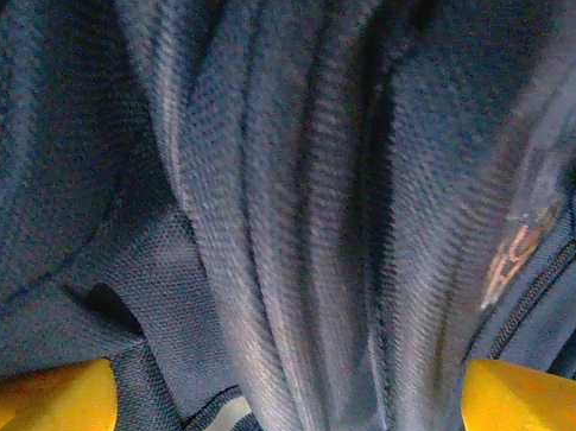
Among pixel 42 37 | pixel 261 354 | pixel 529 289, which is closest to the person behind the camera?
pixel 42 37

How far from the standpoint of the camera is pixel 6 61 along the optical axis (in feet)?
0.198

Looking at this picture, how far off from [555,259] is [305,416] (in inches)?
4.18

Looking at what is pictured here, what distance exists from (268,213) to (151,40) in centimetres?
2.9

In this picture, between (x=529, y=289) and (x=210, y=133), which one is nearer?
(x=210, y=133)

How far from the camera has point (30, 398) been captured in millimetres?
72

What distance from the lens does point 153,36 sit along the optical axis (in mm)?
61

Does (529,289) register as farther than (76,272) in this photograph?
Yes

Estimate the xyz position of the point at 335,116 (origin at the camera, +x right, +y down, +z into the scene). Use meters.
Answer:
(0.007, -0.014, 0.068)

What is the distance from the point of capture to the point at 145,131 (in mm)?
72

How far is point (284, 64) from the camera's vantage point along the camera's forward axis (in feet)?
0.206

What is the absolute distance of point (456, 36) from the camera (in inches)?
2.73

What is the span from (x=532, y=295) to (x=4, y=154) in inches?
5.99

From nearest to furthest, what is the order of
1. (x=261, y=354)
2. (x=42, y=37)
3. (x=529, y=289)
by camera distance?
(x=42, y=37) → (x=261, y=354) → (x=529, y=289)

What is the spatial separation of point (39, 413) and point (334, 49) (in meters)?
0.067

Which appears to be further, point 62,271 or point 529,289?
point 529,289

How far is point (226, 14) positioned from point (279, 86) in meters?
0.012

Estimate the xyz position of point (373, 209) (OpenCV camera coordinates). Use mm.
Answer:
(15, -1, 82)

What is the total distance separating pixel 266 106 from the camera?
64 mm

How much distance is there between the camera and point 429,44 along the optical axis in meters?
0.070

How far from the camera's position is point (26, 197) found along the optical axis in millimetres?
64

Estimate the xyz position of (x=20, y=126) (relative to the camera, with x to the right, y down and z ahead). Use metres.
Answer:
(-0.036, -0.012, 0.062)
